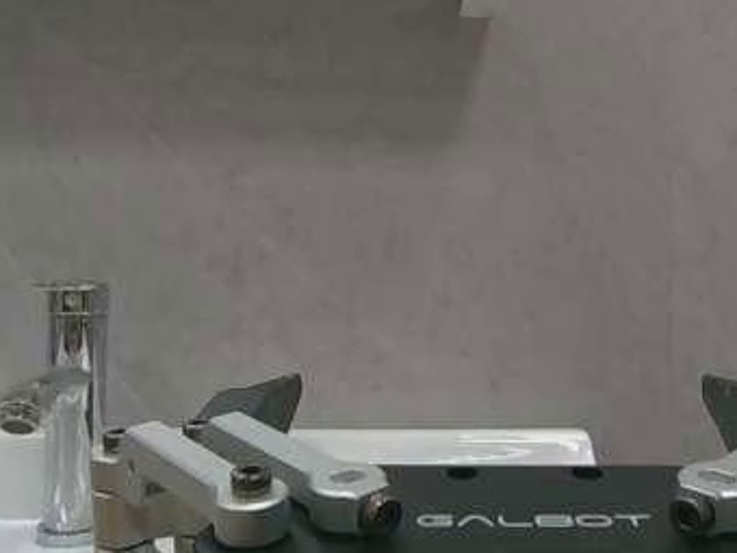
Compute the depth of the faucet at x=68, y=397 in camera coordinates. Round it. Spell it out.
sixty-three centimetres
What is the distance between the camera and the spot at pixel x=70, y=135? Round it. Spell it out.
seventy-three centimetres
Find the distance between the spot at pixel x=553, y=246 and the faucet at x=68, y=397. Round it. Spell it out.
forty centimetres
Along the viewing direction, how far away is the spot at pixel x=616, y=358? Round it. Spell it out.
seventy-two centimetres
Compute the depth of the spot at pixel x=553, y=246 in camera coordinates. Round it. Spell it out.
seventy-two centimetres
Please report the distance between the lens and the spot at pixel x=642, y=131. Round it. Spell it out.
seventy-two centimetres
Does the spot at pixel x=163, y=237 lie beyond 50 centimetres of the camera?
yes
